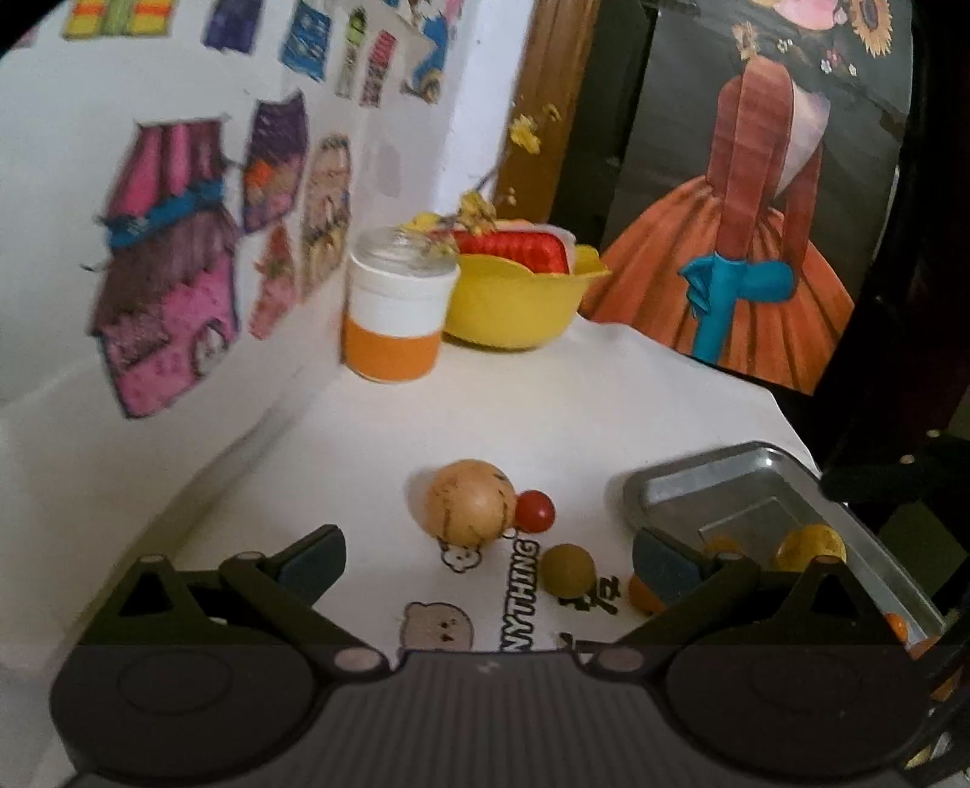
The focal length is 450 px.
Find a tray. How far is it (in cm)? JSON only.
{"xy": [752, 493], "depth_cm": 31.5}
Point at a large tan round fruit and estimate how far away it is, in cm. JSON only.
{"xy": [470, 504], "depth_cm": 21.5}
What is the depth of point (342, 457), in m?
0.27
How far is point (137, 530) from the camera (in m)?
0.13
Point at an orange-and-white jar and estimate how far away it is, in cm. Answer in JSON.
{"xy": [402, 277], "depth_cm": 29.5}
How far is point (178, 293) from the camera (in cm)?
13.9
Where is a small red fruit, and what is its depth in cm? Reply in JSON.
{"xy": [533, 507], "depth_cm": 24.0}
